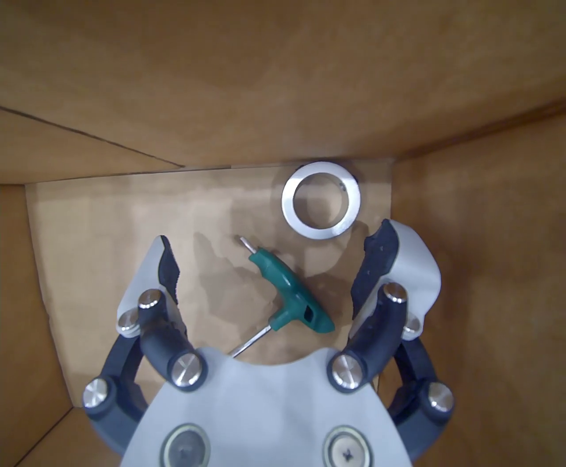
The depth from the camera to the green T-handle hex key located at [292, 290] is 5.8 inches.
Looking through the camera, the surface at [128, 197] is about 6.3 inches away.
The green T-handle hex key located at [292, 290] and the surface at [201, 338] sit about 3.5 inches from each other.
